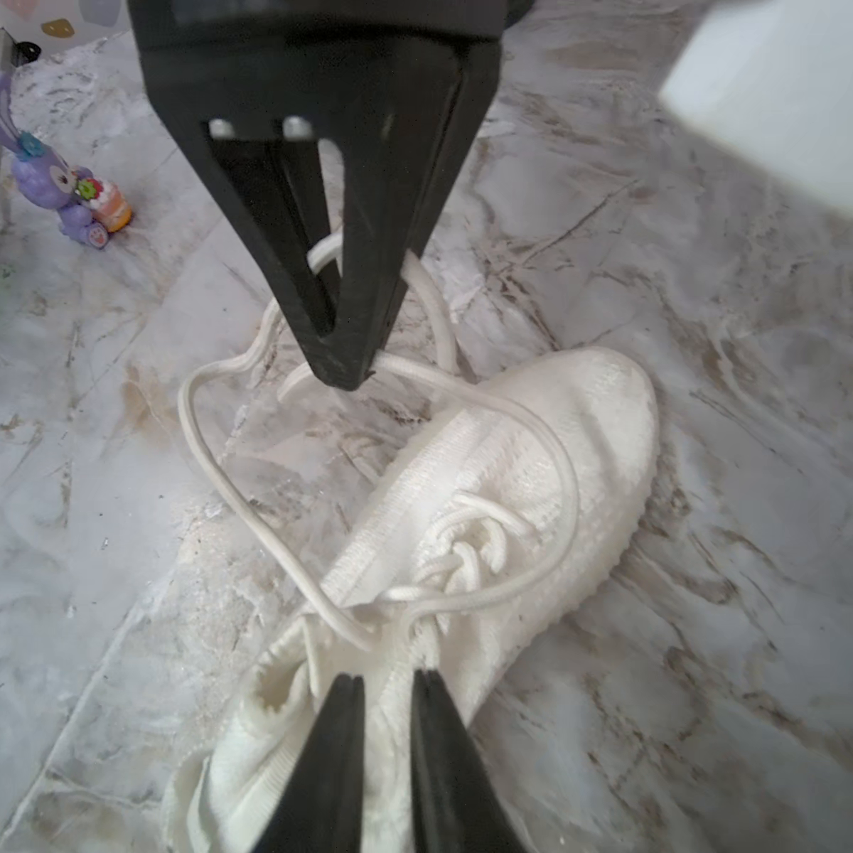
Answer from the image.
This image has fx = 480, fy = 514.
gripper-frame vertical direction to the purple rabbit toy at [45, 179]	up
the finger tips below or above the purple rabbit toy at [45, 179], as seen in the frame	below
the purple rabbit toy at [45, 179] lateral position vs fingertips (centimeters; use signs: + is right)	-20.4
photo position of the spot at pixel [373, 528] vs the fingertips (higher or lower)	higher
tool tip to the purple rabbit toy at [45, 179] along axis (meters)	0.246
